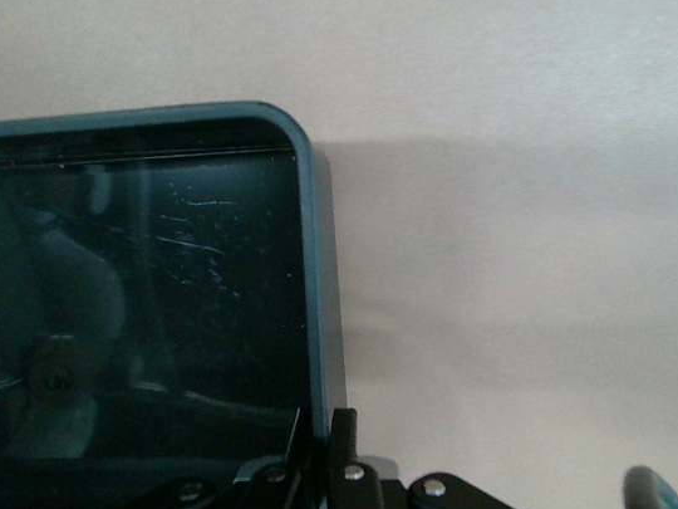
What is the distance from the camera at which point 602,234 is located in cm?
21.4

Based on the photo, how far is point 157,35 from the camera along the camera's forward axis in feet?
0.694

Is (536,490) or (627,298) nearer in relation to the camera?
(627,298)

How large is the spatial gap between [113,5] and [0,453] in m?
0.211

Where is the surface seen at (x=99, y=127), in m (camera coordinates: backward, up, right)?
(-0.129, 0.033, -0.063)

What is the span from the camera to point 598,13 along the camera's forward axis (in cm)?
19.3

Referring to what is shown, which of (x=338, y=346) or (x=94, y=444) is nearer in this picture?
(x=338, y=346)

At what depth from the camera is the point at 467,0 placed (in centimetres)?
19.7

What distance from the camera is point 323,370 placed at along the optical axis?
130mm

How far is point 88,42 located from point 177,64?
4.0 centimetres

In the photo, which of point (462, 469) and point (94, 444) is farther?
point (462, 469)

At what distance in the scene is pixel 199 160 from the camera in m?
0.196

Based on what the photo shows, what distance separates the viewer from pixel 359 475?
0.378 ft

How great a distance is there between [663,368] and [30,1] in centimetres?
33.3

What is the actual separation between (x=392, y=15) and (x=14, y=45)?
16.6cm

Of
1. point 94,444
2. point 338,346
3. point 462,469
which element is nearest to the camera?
point 338,346

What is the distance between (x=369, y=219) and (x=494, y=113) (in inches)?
2.79

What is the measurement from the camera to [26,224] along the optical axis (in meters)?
0.211

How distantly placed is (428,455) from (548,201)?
0.464 ft

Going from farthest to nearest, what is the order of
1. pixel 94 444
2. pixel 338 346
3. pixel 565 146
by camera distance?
pixel 94 444
pixel 565 146
pixel 338 346

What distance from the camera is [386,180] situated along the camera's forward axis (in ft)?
0.714

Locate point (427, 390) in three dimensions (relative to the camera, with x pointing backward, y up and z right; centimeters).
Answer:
(-24.1, -6.8, 4.4)

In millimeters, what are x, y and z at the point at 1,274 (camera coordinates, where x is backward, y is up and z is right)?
(-218, -9, -148)
